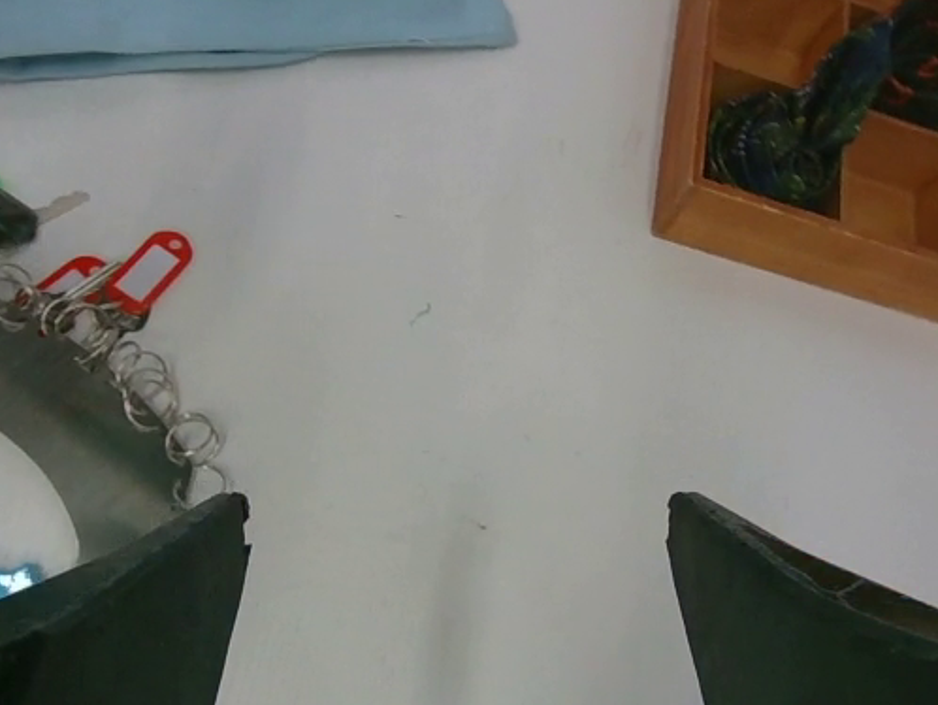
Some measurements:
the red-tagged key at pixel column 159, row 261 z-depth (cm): 36
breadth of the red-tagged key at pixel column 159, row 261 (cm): 2
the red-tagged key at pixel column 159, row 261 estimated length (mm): 46
